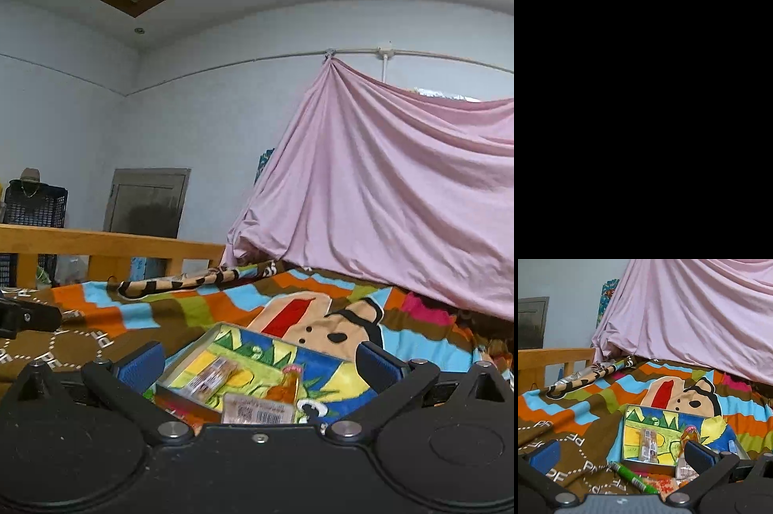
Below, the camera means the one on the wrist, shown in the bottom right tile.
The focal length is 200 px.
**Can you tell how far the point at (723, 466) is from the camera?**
8.1 centimetres

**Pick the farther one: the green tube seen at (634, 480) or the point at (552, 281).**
the point at (552, 281)

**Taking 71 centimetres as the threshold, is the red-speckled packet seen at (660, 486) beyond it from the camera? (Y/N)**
N

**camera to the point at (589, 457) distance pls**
32.2 centimetres

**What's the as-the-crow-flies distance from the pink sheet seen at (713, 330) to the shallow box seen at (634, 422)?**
61.3 centimetres

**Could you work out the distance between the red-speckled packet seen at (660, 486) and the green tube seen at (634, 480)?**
5.2 centimetres

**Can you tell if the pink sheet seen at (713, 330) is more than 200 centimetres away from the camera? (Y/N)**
N

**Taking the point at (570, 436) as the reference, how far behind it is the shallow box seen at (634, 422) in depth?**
23.5 centimetres

